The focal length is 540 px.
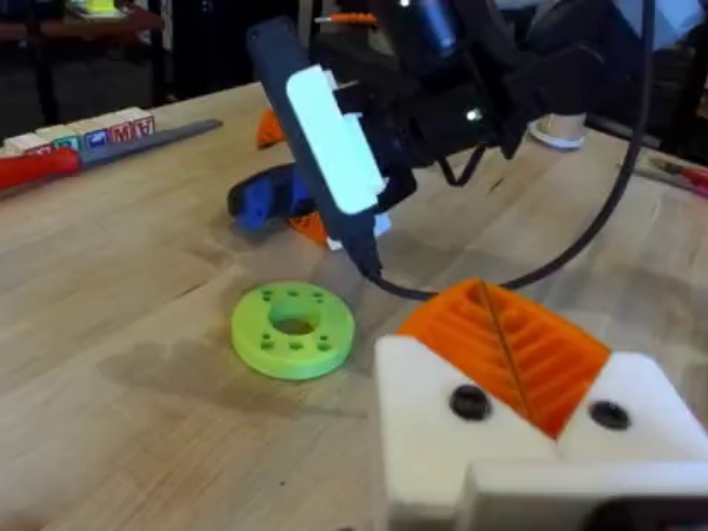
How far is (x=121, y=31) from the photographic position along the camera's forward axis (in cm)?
140.8

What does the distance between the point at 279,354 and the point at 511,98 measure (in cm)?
22.4

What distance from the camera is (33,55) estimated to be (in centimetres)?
72.0

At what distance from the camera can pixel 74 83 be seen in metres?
2.95

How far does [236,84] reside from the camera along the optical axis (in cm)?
280.2

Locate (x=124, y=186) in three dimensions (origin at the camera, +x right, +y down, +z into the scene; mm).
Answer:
(-229, -79, 537)

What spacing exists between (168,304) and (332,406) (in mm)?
152

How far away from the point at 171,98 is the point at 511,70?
9.197 feet

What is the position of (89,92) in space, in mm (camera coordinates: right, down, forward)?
(-1421, -930, 2885)

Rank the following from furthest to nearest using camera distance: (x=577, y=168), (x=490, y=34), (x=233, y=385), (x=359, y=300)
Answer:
(x=577, y=168) → (x=359, y=300) → (x=233, y=385) → (x=490, y=34)

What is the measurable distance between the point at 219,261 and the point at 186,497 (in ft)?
0.71

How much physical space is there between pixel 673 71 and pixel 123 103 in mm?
2497

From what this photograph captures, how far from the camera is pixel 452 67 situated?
0.34 metres

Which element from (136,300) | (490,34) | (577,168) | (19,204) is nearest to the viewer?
(490,34)

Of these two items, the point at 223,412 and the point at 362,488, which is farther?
the point at 223,412

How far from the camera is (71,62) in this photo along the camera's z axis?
3.19 m

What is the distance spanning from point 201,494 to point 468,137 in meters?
0.27

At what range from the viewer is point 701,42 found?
4.696 feet

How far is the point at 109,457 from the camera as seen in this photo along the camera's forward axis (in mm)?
299

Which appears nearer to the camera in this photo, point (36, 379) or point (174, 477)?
point (174, 477)

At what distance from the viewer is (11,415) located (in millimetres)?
312

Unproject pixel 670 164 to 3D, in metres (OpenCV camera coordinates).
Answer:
(0.465, -0.148, 0.793)

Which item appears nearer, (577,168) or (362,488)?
(362,488)
